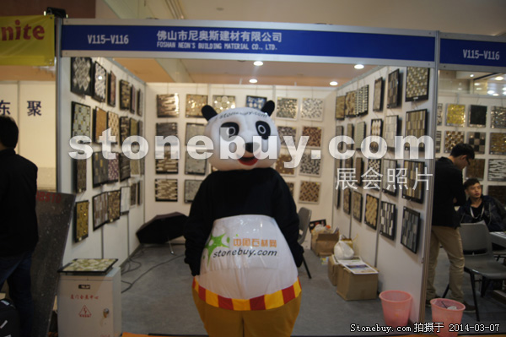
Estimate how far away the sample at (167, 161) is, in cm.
590.0
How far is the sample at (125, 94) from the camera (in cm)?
472.1
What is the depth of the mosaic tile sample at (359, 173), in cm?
470.3
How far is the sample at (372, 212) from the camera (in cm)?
432.3
